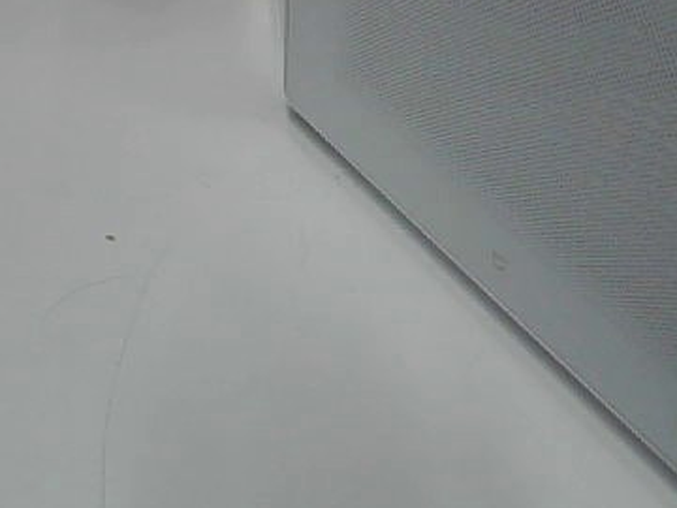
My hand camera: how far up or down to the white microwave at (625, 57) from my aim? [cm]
1.6 cm up.
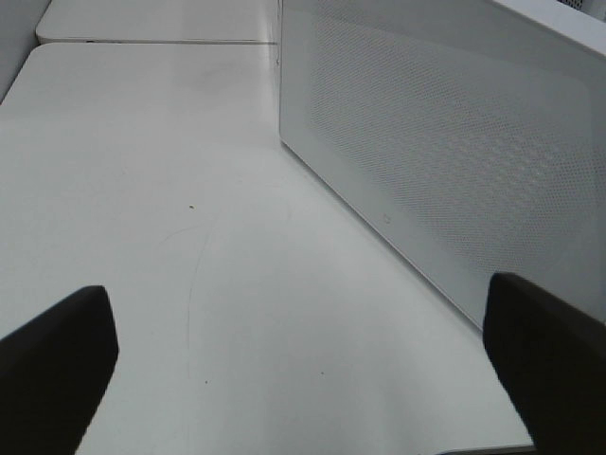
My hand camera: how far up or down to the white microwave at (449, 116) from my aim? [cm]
1.6 cm up.
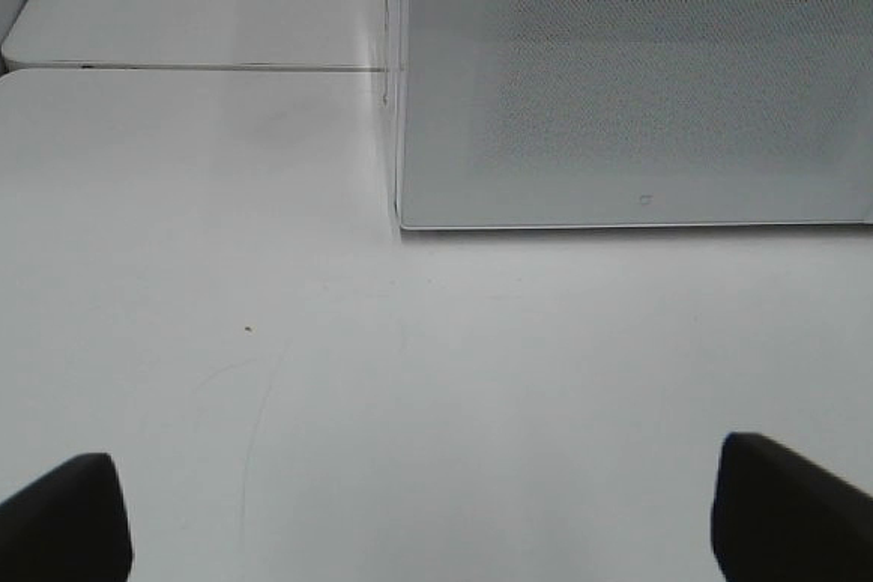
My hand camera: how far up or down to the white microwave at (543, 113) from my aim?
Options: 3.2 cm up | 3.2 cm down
3.2 cm up
